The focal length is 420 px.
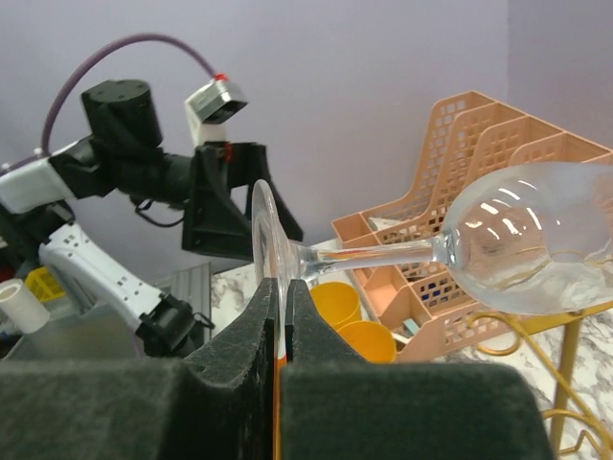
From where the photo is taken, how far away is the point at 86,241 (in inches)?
26.29

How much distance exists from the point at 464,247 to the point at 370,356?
390 mm

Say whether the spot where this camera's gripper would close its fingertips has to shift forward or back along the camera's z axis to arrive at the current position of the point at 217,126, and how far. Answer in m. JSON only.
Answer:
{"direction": "forward", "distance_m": 0.269}

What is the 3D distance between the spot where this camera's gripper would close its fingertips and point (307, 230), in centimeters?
83.9

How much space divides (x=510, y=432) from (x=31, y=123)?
35.66 inches

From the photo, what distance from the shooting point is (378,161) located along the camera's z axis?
929 millimetres

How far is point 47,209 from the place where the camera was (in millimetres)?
640

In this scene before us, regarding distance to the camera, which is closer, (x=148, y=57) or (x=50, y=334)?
(x=148, y=57)

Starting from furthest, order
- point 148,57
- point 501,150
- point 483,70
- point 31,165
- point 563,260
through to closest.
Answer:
1. point 483,70
2. point 148,57
3. point 501,150
4. point 31,165
5. point 563,260

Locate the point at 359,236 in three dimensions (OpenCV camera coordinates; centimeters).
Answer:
(11.0, 1.3, 86.1)

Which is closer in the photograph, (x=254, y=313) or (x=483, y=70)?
(x=254, y=313)

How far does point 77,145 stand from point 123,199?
42.3 centimetres

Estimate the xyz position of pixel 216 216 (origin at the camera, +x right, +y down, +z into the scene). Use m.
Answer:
(-0.084, -0.013, 0.389)

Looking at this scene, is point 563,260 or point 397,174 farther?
point 397,174

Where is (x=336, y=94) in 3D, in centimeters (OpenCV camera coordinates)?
(6.0, -27.2, 83.4)

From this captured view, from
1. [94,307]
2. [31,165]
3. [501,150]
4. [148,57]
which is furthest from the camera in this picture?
[94,307]

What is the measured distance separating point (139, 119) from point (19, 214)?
0.346 meters

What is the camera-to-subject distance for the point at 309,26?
2.490 ft

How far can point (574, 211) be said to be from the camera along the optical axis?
0.533 ft

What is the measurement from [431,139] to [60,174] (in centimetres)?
62.8

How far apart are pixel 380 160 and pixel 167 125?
456 millimetres

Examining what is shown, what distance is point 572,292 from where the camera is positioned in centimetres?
15.9

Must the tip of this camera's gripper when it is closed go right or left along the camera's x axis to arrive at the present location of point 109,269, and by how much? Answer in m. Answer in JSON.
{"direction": "left", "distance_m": 0.309}

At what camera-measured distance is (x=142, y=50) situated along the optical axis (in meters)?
0.725

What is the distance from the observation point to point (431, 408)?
32 millimetres

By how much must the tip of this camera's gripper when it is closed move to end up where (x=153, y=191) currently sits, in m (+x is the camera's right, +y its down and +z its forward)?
(-0.159, -0.062, 0.299)

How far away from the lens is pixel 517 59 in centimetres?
83.6
